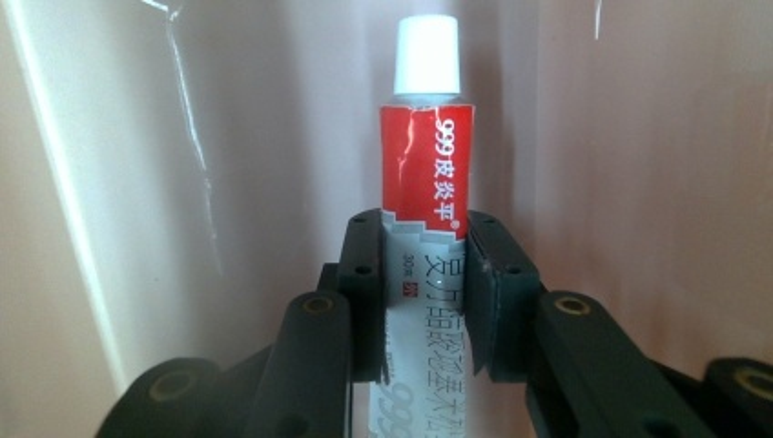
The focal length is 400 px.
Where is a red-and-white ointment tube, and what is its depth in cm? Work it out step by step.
Pixel: (416, 396)
Opposite edges: (384, 225), (466, 228)
Span in pixels = √((466 − 384)² + (228 − 225)²) = 82 px
True span ≈ 1.9 cm
Depth = focal length × true span ÷ span in pixels = 400 × 1.9 ÷ 82 = 9.3 cm
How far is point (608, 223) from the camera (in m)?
0.126
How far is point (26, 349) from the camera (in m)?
0.108
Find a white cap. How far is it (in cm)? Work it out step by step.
Pixel: (427, 41)
Opposite edges: (396, 54), (456, 54)
Span in pixels = 456 − 396 = 60 px
True span ≈ 1.3 cm
Depth = focal length × true span ÷ span in pixels = 400 × 1.3 ÷ 60 = 8.7 cm
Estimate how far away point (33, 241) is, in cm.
11.1
